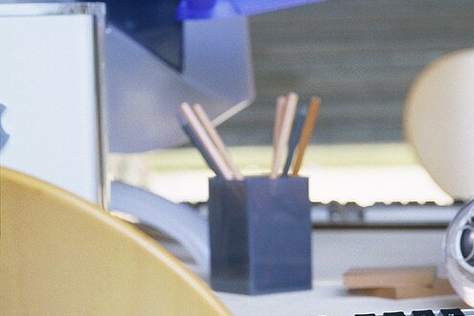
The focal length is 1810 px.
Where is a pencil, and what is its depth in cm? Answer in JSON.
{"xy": [284, 133], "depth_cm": 163.0}
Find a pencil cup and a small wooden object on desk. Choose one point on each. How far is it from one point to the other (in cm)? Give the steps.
Pencil cup: at (259, 235), depth ≈ 157.5 cm
Small wooden object on desk: at (396, 282), depth ≈ 154.4 cm
Offset across the image ≈ 12.6 cm
Depth offset = 157.5 − 154.4 = 3.1 cm
Straight-line distance = √(offset across the image² + depth offset²) = √(12.6² + 3.1²) = 13.0 cm
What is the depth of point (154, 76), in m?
1.81
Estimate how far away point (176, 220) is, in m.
1.76
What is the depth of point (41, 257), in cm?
104.8
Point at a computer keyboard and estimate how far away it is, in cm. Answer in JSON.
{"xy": [383, 214], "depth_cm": 206.4}
